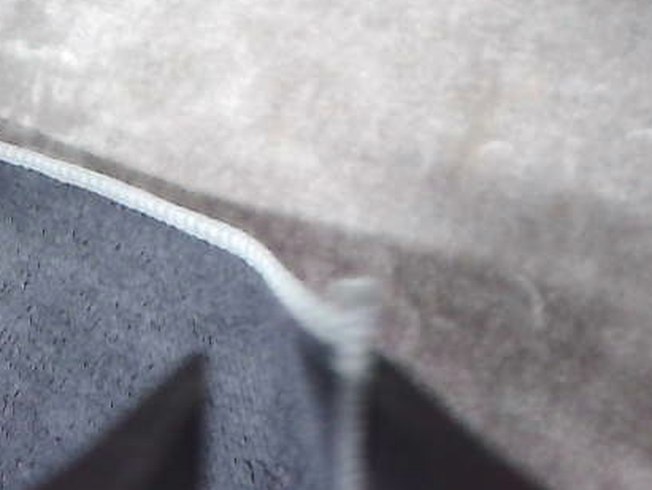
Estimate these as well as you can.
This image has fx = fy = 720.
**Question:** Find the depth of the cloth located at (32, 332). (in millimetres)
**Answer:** Approximately 206 millimetres.

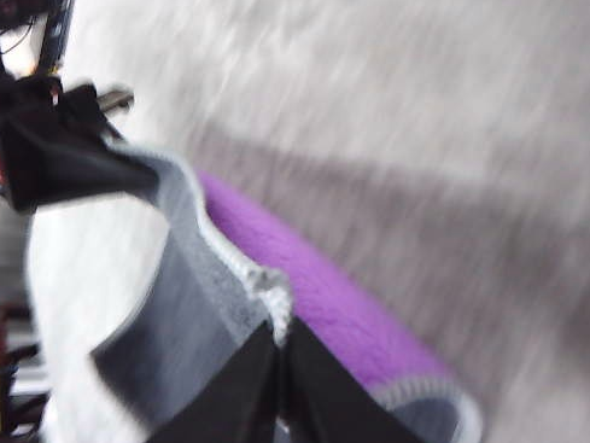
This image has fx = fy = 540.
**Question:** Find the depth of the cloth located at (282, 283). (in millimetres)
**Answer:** Approximately 126 millimetres.

